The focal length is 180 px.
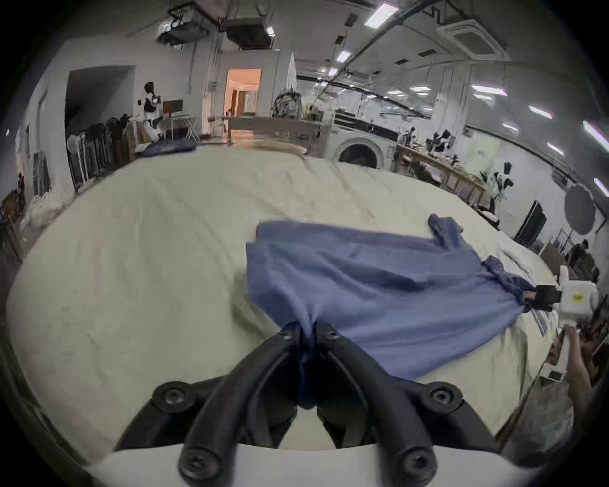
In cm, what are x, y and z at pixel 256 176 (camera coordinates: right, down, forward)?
(-14.4, -20.2, 50.7)

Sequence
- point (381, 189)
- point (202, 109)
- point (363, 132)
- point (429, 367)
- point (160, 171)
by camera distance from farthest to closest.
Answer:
point (202, 109) → point (363, 132) → point (381, 189) → point (160, 171) → point (429, 367)

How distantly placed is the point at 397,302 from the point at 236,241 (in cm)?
25.3

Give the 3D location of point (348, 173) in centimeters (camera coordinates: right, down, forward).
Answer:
(18.2, -29.3, 70.5)

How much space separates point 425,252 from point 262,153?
0.769 m

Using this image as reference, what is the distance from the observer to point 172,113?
3083 millimetres

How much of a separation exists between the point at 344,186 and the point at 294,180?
6.58 inches

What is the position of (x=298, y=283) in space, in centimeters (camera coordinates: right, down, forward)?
(-0.6, 3.9, 17.5)

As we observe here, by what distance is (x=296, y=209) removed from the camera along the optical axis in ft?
1.287

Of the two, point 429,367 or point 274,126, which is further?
point 274,126

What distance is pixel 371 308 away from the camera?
0.176m

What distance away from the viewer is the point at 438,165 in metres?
1.352

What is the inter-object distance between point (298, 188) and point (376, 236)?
0.257m

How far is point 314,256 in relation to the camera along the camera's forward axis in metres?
0.209

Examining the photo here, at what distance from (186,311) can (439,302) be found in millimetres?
332

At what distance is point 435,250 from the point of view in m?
0.310

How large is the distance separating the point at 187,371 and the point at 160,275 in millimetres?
140

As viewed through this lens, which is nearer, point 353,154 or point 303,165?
point 303,165

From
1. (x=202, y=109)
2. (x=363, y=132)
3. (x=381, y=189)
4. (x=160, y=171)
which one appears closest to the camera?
(x=160, y=171)

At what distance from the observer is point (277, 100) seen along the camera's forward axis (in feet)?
4.139

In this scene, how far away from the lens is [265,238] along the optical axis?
0.956ft

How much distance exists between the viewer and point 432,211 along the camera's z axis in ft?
1.888

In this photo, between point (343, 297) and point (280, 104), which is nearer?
point (343, 297)
